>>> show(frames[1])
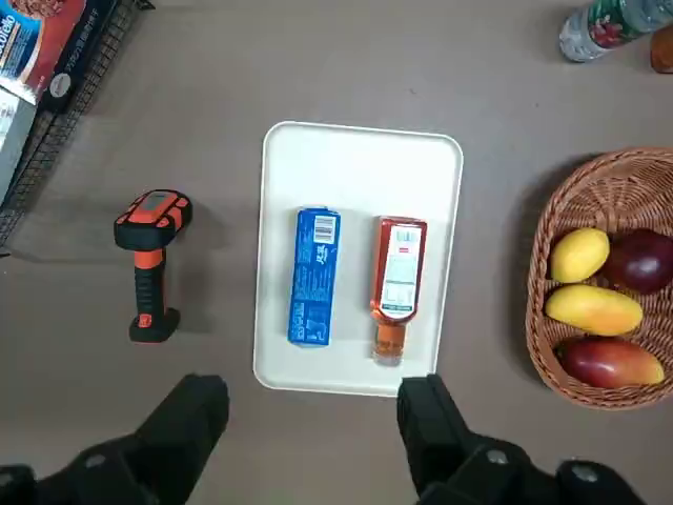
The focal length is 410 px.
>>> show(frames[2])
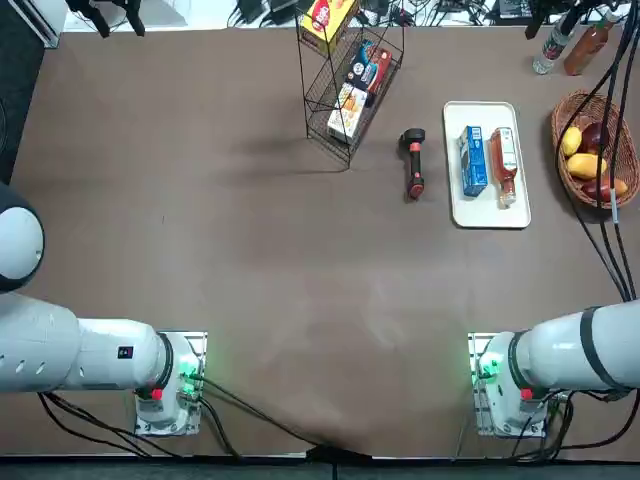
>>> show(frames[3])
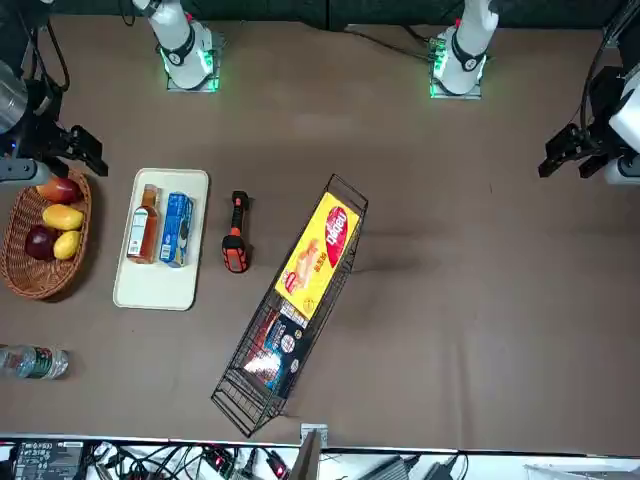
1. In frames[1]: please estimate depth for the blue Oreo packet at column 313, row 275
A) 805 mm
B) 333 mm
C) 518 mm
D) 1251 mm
C
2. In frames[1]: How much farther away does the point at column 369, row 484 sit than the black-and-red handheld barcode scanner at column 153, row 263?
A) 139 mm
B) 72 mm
A
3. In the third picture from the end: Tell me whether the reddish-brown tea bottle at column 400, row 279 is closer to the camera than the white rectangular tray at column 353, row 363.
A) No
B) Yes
B
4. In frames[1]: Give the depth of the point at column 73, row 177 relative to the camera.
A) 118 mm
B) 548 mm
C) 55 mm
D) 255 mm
B
